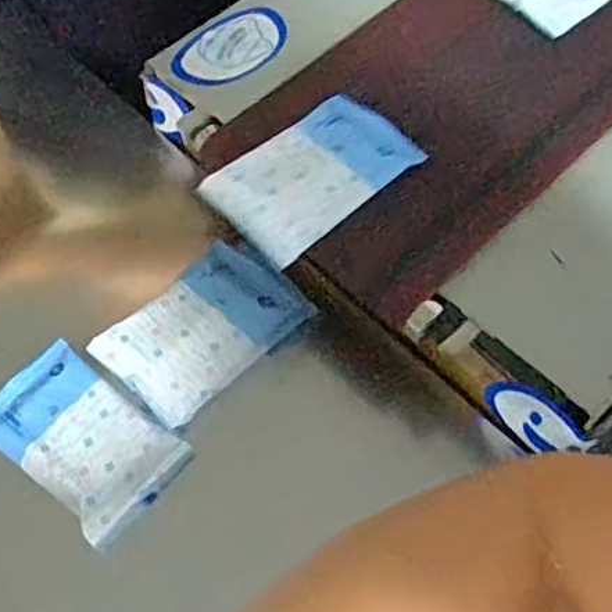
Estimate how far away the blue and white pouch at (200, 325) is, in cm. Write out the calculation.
Endpoints: (127, 392), (275, 271)
Physical size ≈ 13.6 cm
Size in pixels = sqrt((275 - 127)^2 + (392 - 271)^2) = 191 px
Focal length ≈ 780 px
Depth = focal length * physical size / size in pixels = 780 * 13.6 / 191 = 55.5 cm
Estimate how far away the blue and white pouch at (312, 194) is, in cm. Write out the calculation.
Endpoints: (236, 231), (383, 116)
Physical size ≈ 12.8 cm
Size in pixels = sqrt((383 - 236)^2 + (231 - 116)^2) = 187 px
Depth = focal length * physical size / size in pixels = 780 * 12.8 / 187 = 53.4 cm
